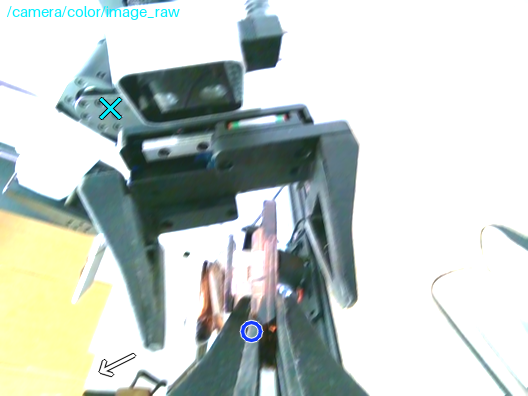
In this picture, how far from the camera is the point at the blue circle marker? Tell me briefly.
I'd say 72mm.

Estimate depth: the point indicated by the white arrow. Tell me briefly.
Roughly 3262mm.

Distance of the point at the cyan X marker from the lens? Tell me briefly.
About 236mm.

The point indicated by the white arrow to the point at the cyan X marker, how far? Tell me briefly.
My estimate is 3865mm.

